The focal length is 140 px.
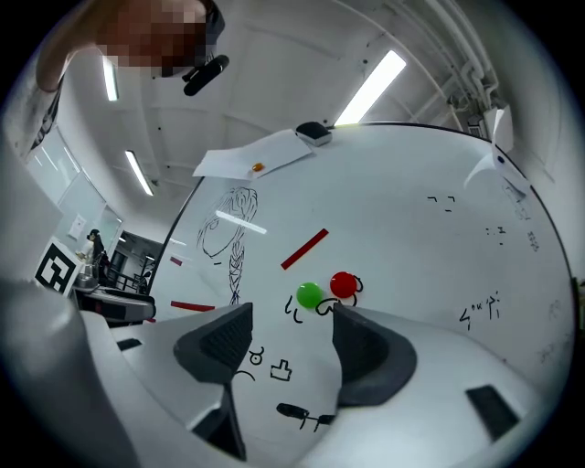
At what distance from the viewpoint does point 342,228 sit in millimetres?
187

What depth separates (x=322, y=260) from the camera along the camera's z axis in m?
0.17

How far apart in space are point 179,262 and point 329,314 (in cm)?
31.3

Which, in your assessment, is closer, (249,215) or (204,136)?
(249,215)

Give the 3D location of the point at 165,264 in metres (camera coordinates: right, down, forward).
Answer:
(-0.313, 0.071, 0.267)

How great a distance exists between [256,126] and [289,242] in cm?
260.7

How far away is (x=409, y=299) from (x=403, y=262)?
4.4 centimetres

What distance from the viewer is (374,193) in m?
0.20

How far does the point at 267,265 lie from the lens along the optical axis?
0.19 m

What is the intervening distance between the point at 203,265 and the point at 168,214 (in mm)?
4374

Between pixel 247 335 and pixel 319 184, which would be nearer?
pixel 247 335

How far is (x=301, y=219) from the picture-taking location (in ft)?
0.70

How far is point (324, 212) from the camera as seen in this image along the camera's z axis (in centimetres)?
20.9

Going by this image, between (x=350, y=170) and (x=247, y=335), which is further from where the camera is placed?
(x=350, y=170)

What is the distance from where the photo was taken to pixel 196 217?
0.32m

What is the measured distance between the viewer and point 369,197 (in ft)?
0.65

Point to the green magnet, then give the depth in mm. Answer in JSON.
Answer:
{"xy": [309, 294], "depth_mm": 151}

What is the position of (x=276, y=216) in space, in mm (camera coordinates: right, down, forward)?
(-27, -34, 233)
